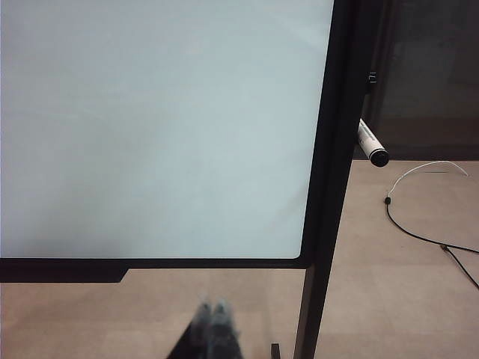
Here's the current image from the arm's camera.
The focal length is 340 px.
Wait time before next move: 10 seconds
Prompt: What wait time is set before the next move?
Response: The wait time before the next move is 10 seconds.

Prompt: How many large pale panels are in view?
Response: One

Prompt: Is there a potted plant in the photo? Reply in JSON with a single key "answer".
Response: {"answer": "no"}

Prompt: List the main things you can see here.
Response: pale panel with black frame, white cylinder with dark end, cable, floor

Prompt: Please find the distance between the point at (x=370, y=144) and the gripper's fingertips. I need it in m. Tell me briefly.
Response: Approximately 0.278 m.

